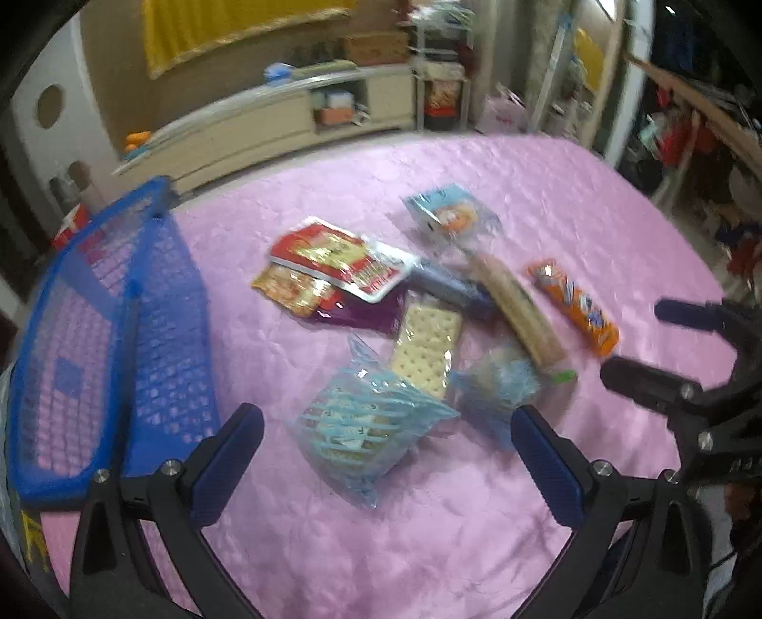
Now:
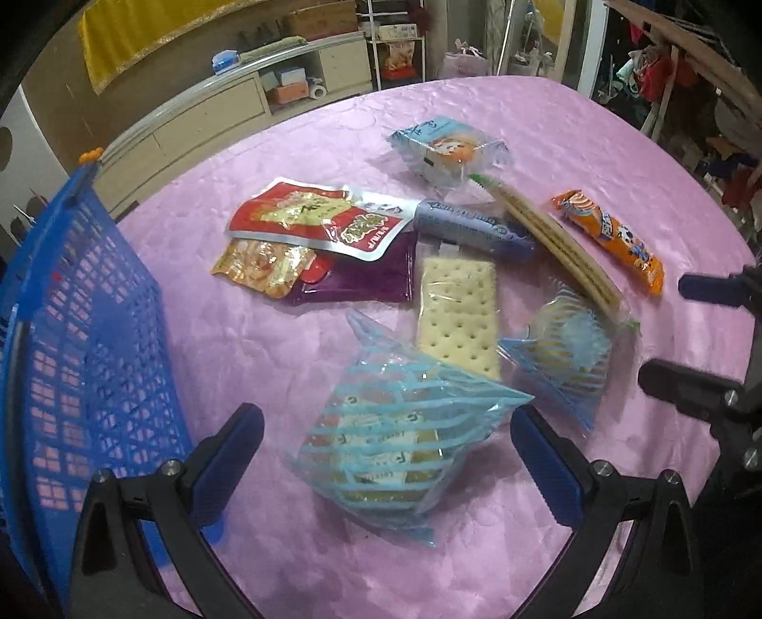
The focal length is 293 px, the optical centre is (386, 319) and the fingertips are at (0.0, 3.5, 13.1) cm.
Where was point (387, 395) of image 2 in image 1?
[361, 390]
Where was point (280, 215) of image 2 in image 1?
[311, 253]
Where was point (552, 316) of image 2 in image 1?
[493, 361]
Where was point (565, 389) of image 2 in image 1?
[492, 414]
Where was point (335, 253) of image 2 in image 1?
[347, 291]
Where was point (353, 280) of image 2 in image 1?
[357, 313]
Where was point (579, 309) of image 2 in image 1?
[517, 358]
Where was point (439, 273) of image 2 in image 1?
[418, 317]
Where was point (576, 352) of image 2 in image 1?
[507, 389]
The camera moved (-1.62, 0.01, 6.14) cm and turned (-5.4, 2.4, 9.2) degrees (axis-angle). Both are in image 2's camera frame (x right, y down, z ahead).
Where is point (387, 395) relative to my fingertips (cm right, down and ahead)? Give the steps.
In image 1: (361, 390)
Lens distortion: small
Without the rotation = (361, 390) rotated by (5.4, -2.4, -9.2) degrees = (359, 366)
Shift in y = 366 - 395 = -29 px
Pixels from centre = 366 - 319 = 47 px
Depth = (focal length * move down - pixels from centre * move ahead) / shift = (293 * 0.01 - 47 * 6.14) / (-29) = (2.93 - 288.58) / (-29) = -285.65 / (-29) = 9.8 cm
Right of the camera = (x - centre x) * depth / focal length = (387 - 386) * 9.8 / 293 = 0.0 cm
Down from the camera = (y - centre y) * depth / focal length = (395 - 319) * 9.8 / 293 = 2.5 cm
From the fingertips = (right, down, depth) - fingertips = (0.0, 2.5, 9.8) - (0.0, 3.5, 13.1) = (0.0, -1.0, -3.3) cm
If I closed now, would that point be between the fingertips? maybe
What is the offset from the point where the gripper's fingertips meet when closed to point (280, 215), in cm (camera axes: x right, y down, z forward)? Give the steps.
In image 1: (311, 253)
Lens distortion: too large to triangulate
Estimated depth: about 17.6 cm
Right of the camera: about -7.0 cm
Down from the camera: about -6.9 cm
From the fingertips = (right, down, depth) - fingertips = (-7.0, -6.9, 17.6) - (0.0, 3.5, 13.1) = (-7.0, -10.4, 4.5) cm
If I closed now, would that point be between the fingertips? no
